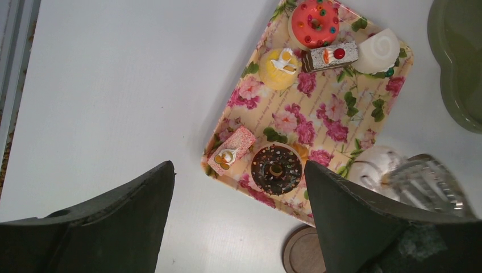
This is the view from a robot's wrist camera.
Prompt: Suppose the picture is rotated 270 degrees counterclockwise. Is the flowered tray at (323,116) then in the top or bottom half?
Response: bottom

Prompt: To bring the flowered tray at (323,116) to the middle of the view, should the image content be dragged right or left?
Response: left

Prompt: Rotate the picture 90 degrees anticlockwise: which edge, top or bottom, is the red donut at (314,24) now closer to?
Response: top

